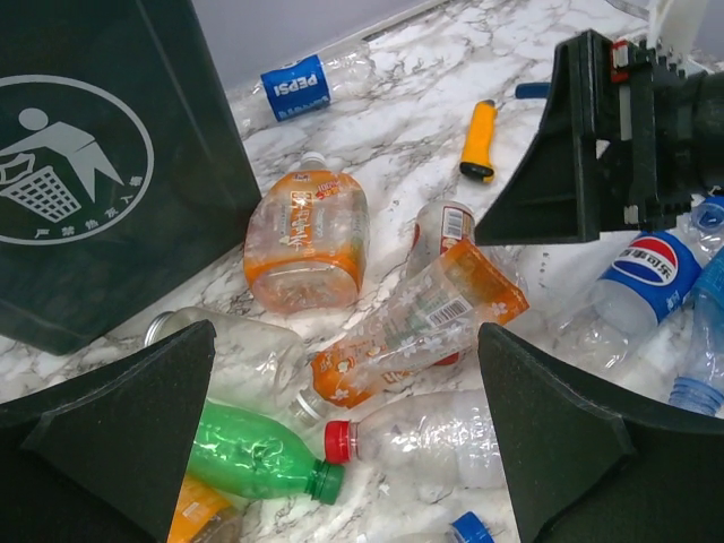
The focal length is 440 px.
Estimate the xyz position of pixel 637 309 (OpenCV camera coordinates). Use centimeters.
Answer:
(21.7, 2.6, 35.1)

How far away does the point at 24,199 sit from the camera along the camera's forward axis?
29.6cm

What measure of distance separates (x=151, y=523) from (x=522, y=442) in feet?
0.30

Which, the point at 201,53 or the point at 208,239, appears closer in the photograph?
the point at 201,53

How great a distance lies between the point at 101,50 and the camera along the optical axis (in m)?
0.27

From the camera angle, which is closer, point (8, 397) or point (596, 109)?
point (596, 109)

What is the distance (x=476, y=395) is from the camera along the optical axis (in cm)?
34.0

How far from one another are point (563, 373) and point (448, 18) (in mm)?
706

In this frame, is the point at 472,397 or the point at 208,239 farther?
the point at 208,239

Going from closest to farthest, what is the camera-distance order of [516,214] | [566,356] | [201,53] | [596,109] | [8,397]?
[596,109] < [516,214] < [201,53] < [566,356] < [8,397]

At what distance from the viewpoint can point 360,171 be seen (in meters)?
0.52

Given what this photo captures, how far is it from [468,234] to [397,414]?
0.17 metres

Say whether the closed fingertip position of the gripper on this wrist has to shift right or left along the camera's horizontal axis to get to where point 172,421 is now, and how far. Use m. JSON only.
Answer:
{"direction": "left", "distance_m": 0.045}

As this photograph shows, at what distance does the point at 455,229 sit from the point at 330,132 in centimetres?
24.8

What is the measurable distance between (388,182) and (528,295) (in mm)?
202

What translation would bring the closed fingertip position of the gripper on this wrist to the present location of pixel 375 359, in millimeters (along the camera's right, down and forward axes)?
(14, 42, 180)

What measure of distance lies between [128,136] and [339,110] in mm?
326

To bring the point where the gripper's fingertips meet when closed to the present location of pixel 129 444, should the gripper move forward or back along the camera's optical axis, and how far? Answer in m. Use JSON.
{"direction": "back", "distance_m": 0.053}

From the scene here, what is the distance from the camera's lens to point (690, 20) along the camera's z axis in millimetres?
234

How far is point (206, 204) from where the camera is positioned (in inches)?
16.14

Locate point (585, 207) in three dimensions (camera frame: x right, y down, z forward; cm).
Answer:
(10.8, -3.4, 21.8)

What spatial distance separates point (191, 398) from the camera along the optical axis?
130 mm

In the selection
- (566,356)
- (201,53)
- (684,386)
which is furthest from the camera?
(566,356)

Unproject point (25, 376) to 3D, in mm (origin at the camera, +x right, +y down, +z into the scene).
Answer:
(-339, 99, 437)

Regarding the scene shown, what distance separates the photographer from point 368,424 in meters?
0.34

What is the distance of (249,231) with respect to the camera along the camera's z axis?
1.434ft

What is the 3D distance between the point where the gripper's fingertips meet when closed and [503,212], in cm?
15.8
